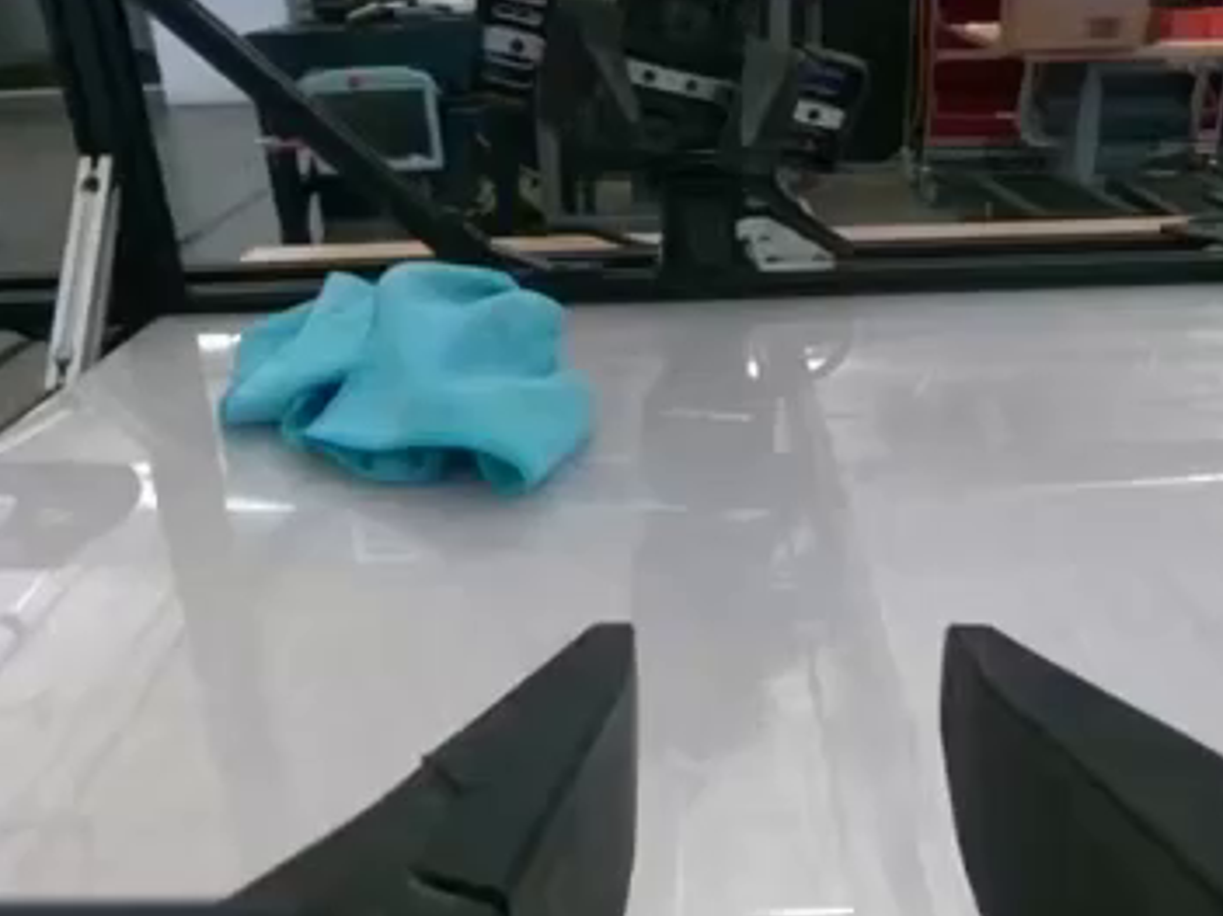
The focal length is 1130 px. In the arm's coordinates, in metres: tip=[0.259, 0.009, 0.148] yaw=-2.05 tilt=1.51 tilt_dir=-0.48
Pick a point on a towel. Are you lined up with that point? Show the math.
Towel: at (412, 377)
Where the gripper would land, going straight down: below the image
Offset right in the image: about -0.133 m
Offset up in the image: about 0.356 m
Image right, in the arm's axes = (cos(yaw), sin(yaw)) = (cos(-2.05), sin(-2.05)) = (-0.461, -0.887)
Image up, in the arm's axes = (-sin(yaw), cos(yaw)) = (0.887, -0.461)
Move = offset right * image right + offset up * image up = -0.133 * (-0.461, -0.887) + 0.356 * (0.887, -0.461) = (0.377, -0.046) m
Target = tip + move = (0.259, 0.009) + (0.377, -0.046) = (0.636, -0.037) m
Length of the move = sqrt(0.377^2 + (-0.046)^2) = 0.380 m
Lined up (within 0.02 m)? 0.380 >= 0.02, so no
